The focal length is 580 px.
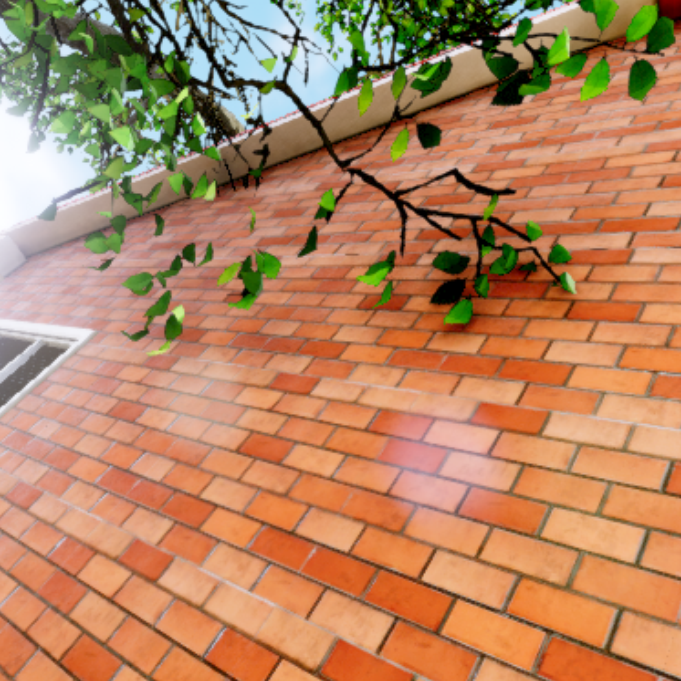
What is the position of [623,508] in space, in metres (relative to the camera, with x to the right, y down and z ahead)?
(0.79, 0.48, 1.62)

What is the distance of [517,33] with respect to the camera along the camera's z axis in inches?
97.0

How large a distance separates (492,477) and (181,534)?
3.76 feet

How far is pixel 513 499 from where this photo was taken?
1.76 m

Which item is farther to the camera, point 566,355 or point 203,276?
point 203,276

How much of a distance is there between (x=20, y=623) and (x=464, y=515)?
1665 millimetres

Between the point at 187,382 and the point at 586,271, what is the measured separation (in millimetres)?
1924

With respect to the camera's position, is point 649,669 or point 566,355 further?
point 566,355

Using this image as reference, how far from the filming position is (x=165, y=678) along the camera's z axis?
161 cm

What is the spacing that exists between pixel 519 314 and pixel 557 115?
211cm

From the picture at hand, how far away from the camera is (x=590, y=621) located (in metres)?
1.39

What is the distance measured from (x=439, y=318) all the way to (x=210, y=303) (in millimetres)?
1564

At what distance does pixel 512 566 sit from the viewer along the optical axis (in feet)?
5.17

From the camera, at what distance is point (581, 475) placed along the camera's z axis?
69.2 inches

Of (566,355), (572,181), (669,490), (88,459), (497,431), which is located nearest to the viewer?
(669,490)

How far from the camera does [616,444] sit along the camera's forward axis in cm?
181

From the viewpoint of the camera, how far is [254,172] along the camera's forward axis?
3.38 meters

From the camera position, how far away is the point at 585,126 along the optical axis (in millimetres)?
3768

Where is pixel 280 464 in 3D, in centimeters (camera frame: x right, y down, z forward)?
(-24, 49, 223)

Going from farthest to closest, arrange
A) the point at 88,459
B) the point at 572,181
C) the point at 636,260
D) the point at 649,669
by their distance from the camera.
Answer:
the point at 572,181, the point at 88,459, the point at 636,260, the point at 649,669

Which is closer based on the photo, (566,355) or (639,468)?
(639,468)

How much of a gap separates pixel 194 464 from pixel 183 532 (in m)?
0.37

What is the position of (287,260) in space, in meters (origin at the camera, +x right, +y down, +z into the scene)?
(-0.34, -0.47, 3.74)
